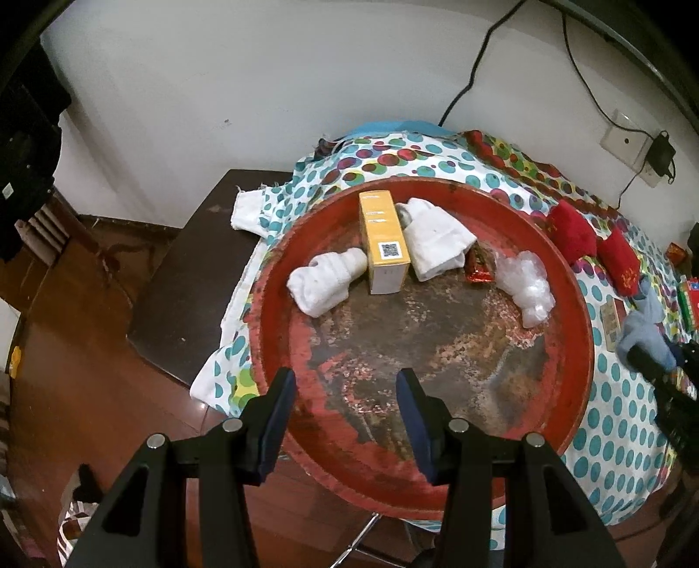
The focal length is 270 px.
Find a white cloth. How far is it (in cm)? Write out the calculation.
Pixel: (319, 286)
Opposite edges: (315, 256), (344, 300)
Apparent size = √((344 - 315)² + (300 - 256)²) = 53 px
Physical size ≈ 4.5 cm
Depth = focal length · physical size / apparent size = 270 · 4.5 / 53 = 22.9 cm
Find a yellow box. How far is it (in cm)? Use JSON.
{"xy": [382, 235], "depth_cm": 21.7}
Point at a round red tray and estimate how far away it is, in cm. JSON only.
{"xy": [515, 381], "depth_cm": 20.4}
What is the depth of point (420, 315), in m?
0.239
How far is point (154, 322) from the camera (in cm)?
40.8
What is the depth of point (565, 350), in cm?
20.7
